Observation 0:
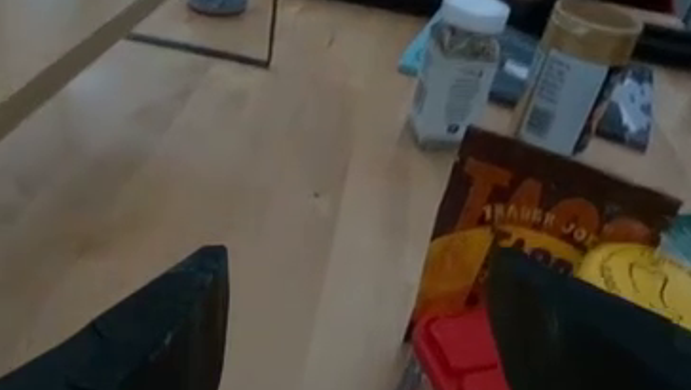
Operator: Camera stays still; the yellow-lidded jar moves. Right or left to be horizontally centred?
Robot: left
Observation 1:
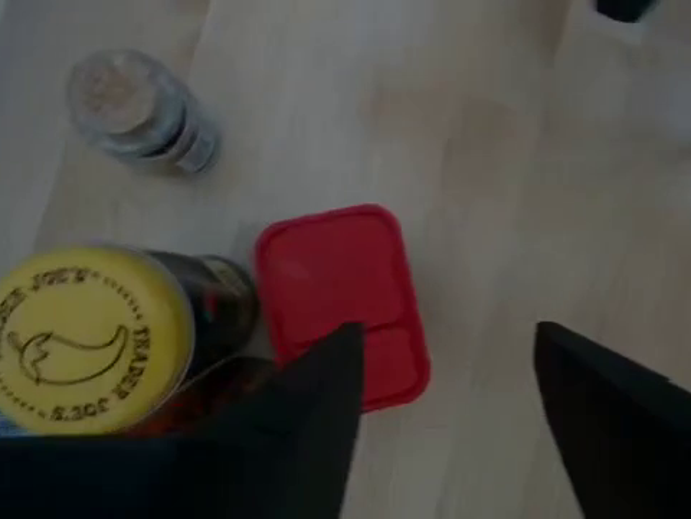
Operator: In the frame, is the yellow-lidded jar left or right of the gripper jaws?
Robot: left
